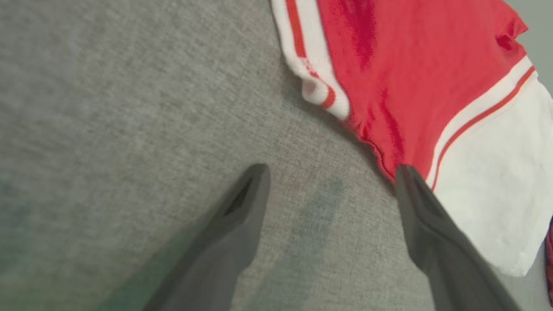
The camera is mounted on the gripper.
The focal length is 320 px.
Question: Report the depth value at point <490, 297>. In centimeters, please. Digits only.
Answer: 5.8

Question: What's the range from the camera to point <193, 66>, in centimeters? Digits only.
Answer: 8.4

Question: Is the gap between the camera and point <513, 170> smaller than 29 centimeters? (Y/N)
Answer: Y.

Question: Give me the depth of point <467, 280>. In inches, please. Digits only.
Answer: 2.5

